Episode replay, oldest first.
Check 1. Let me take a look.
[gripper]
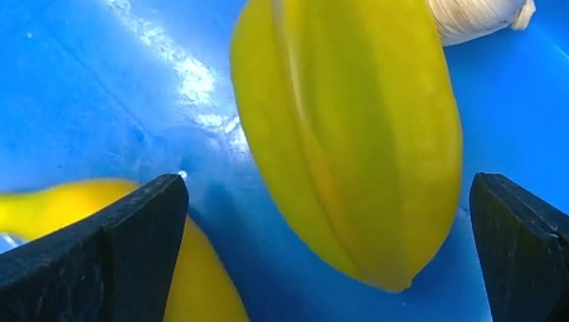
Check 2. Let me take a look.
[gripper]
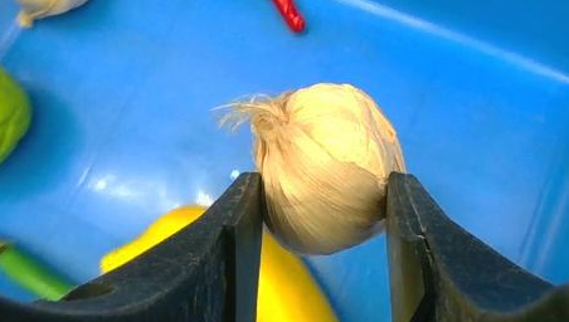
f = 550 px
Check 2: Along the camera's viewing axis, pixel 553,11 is 24.1 cm out.
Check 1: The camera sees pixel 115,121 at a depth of 18.9 cm.
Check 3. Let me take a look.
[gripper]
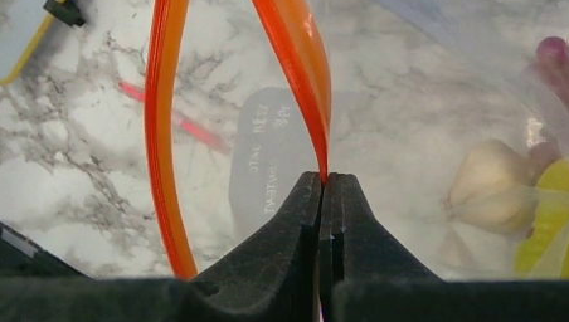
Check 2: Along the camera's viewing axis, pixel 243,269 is 11.6 cm out.
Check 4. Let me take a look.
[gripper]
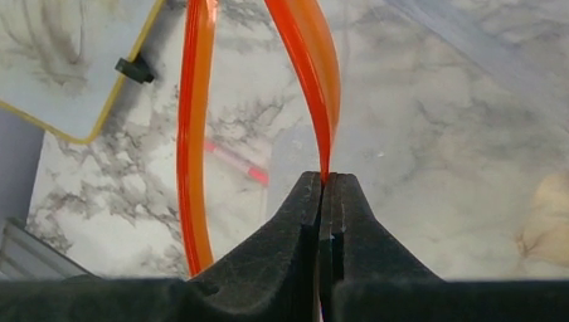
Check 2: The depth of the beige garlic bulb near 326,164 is 13.6 cm.
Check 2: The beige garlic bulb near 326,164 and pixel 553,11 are 17.2 cm apart.
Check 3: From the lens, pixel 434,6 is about 36.0 cm away.
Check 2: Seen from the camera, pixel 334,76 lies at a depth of 29.8 cm.
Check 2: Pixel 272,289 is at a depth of 24.2 cm.
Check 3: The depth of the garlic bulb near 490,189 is 32.3 cm.
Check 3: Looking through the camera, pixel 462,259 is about 34.2 cm away.
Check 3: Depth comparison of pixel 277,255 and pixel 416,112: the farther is pixel 416,112.
